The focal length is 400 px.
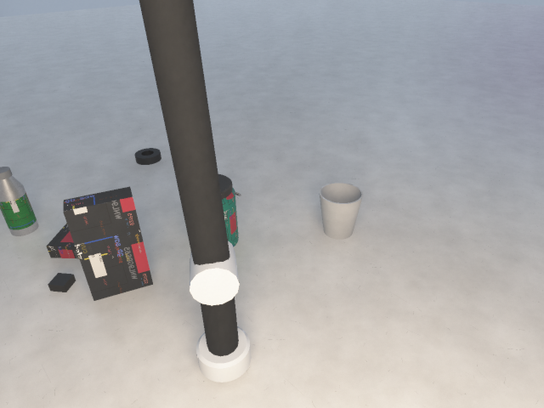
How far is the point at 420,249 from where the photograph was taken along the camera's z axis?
0.729 meters

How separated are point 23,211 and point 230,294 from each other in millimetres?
552

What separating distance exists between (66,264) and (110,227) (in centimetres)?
19.5

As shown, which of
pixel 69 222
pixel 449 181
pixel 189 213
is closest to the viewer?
pixel 189 213

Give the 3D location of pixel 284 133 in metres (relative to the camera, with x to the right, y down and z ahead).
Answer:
(0.037, -0.211, 1.217)

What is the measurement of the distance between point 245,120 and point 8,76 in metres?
1.346

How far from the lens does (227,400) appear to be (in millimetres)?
488

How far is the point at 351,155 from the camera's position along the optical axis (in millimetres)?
1077

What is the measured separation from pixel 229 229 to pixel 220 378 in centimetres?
27.2

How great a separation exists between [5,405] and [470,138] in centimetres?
118.8

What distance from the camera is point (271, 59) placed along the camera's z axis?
2.091 m

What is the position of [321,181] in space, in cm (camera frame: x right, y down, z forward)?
(11.7, -5.3, 95.6)

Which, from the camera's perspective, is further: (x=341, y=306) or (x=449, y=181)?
(x=449, y=181)

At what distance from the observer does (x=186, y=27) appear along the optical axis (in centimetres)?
30.9

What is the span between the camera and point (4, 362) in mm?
542

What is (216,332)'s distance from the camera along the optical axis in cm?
47.9

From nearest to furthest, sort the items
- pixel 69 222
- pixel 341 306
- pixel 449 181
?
1. pixel 69 222
2. pixel 341 306
3. pixel 449 181

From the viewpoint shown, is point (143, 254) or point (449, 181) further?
point (449, 181)

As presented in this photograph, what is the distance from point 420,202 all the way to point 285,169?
331 millimetres

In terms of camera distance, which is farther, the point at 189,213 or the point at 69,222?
the point at 69,222

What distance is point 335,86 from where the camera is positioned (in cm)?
164.5

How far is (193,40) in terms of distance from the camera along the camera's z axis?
31.8cm

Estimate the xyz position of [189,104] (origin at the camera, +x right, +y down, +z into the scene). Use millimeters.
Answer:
(-68, -83, 336)
